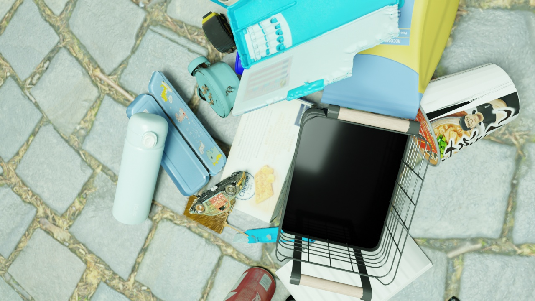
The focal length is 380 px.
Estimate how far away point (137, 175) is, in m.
0.64
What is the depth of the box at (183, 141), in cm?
68.1
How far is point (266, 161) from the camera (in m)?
0.61
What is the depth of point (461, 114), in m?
0.48
